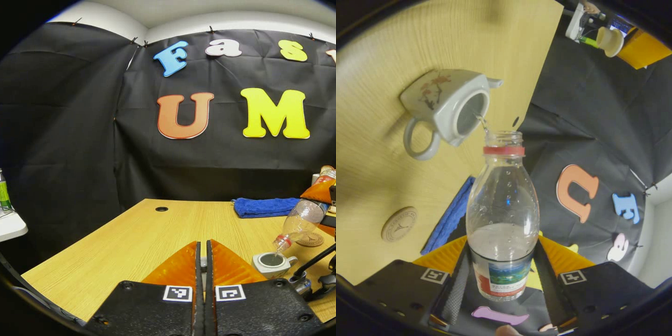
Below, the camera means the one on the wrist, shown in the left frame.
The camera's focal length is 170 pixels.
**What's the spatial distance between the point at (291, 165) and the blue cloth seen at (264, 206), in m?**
Roughly 0.298 meters.

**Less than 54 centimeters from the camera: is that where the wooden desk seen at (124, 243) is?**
yep

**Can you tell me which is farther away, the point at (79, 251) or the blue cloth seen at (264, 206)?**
The blue cloth seen at (264, 206) is the farther one.

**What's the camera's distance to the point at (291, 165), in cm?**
It's 61.0 centimeters away.

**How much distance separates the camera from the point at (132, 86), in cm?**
That's 93.8 centimeters.

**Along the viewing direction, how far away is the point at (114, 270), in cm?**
24.9 centimeters or so.

